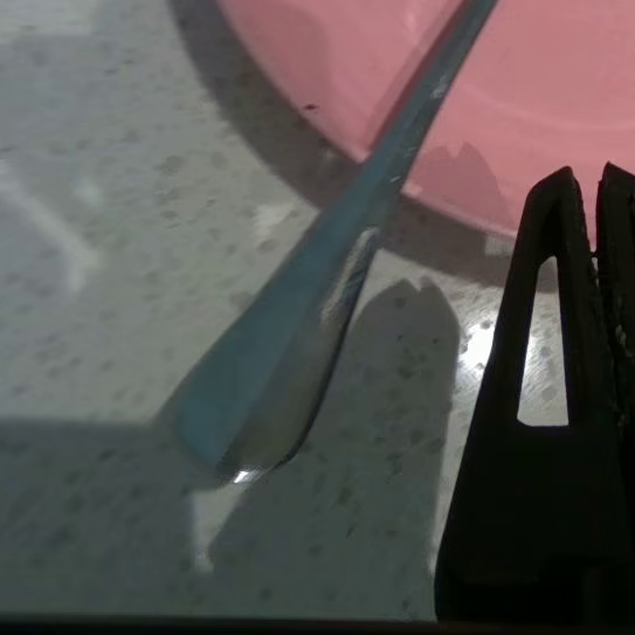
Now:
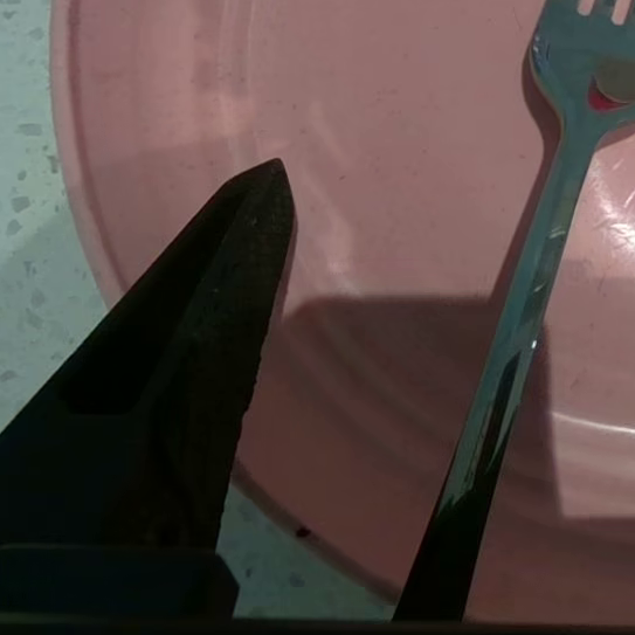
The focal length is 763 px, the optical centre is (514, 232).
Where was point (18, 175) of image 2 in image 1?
out of view
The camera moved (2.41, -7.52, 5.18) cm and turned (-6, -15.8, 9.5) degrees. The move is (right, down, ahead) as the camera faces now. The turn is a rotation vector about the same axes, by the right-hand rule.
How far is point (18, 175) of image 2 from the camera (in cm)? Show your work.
In image 1: out of view, so can't triangulate
Depth by eye ≈ 14.1 cm
